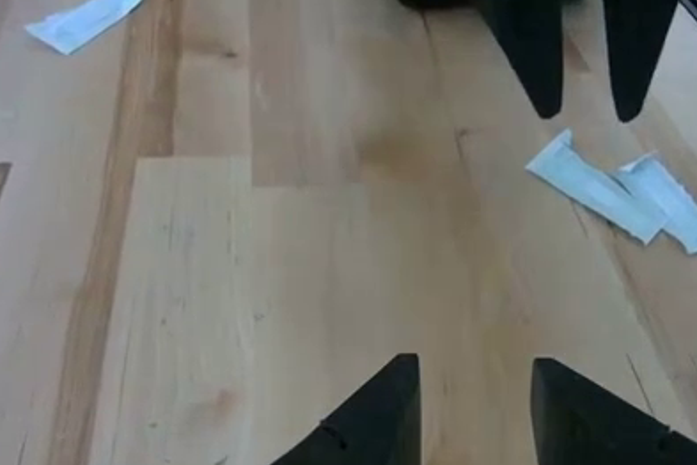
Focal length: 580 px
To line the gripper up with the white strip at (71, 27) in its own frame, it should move 7.1 inches left and 3.0 inches up.
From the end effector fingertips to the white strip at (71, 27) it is 11.0 inches.
